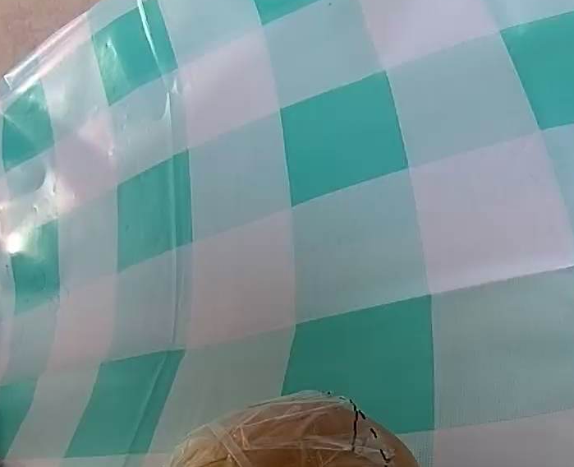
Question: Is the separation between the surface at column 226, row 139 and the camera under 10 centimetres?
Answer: No.

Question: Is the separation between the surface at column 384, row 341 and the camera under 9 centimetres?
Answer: No.

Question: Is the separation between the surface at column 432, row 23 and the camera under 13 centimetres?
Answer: No.

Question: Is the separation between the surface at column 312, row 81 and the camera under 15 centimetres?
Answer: No.

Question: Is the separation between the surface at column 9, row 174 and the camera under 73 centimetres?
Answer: Yes.

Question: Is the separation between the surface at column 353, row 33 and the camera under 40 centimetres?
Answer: Yes.

